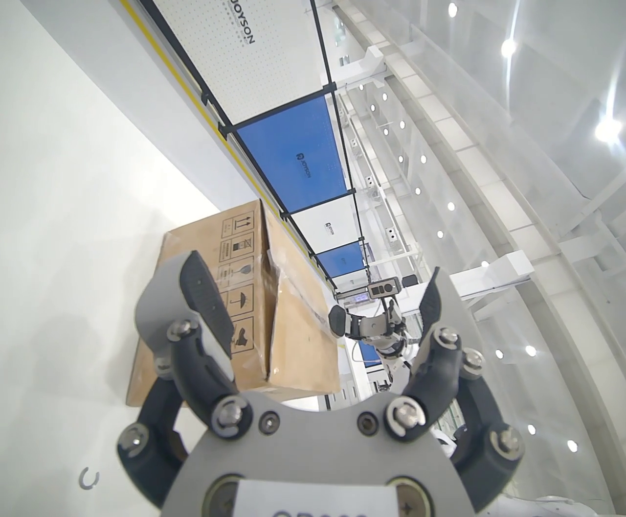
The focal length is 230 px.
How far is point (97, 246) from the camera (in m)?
0.249
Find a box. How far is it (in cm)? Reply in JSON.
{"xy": [283, 345], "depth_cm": 24.8}
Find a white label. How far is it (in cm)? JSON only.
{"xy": [257, 498], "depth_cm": 4.6}
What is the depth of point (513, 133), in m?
4.659
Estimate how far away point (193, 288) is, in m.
0.087
